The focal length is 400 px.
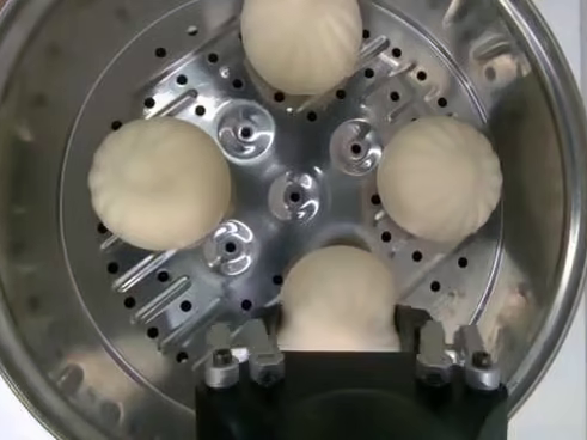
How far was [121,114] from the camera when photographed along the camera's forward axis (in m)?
0.248

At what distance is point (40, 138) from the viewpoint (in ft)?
0.709

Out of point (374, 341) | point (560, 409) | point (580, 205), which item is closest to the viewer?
point (580, 205)

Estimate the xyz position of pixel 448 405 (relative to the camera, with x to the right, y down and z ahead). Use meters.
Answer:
(0.053, 0.063, 0.129)

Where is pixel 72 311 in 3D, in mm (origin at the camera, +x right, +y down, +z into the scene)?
(-119, 49, 220)

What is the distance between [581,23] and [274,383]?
52.1 centimetres

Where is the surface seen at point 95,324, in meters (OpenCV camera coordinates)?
(-0.111, 0.059, 0.228)

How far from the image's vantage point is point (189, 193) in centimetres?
21.2

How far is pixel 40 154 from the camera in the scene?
0.218 meters

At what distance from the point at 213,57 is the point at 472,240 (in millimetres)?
204

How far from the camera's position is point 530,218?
210mm

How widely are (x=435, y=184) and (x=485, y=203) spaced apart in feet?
0.108

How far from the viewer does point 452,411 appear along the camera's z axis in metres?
0.127

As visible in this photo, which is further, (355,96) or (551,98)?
(355,96)

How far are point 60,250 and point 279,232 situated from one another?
4.86 inches

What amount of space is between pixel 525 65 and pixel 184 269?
224mm

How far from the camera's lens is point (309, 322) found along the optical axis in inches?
8.88

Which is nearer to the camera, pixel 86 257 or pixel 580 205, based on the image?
pixel 580 205

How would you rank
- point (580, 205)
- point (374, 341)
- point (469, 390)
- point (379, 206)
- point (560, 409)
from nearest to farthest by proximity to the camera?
point (469, 390)
point (580, 205)
point (374, 341)
point (379, 206)
point (560, 409)

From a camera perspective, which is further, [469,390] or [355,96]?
[355,96]

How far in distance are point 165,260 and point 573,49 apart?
1.584 feet

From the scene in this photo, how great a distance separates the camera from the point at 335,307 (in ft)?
0.739

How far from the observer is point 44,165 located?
222mm
